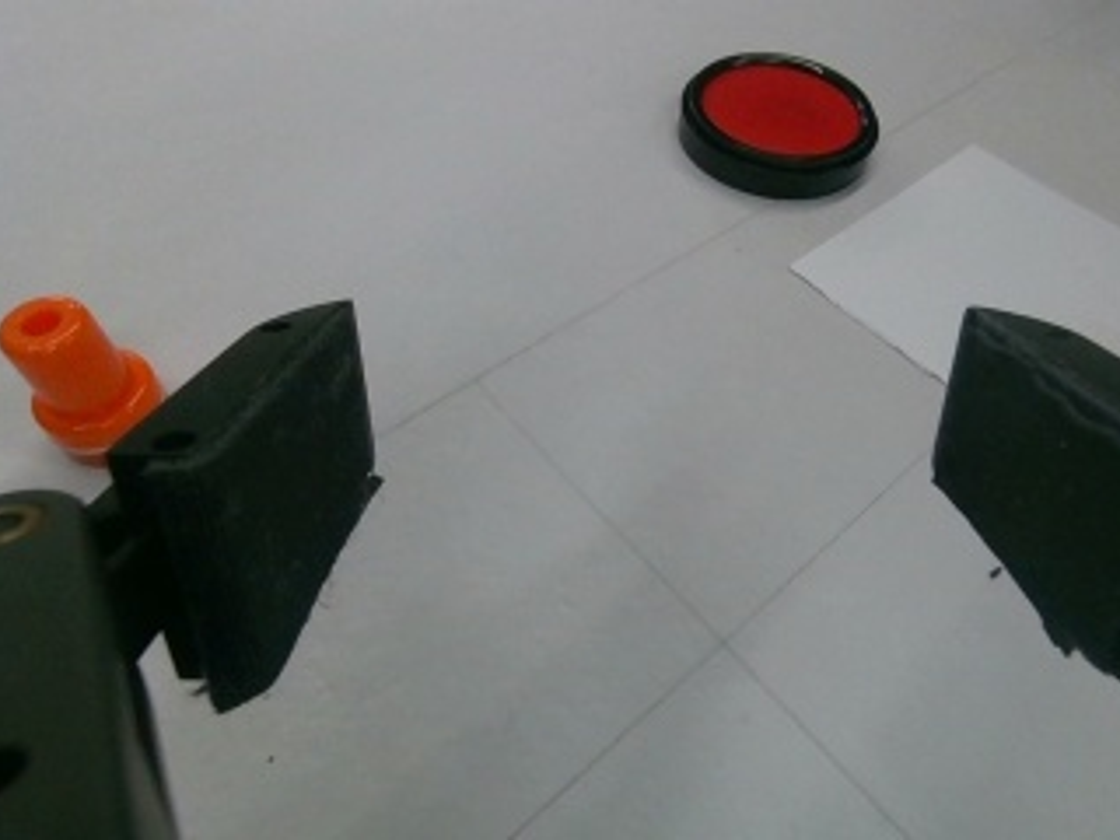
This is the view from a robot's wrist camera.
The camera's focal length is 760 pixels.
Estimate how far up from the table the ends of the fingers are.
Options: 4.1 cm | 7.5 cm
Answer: 7.5 cm
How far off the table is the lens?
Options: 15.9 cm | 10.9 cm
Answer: 15.9 cm
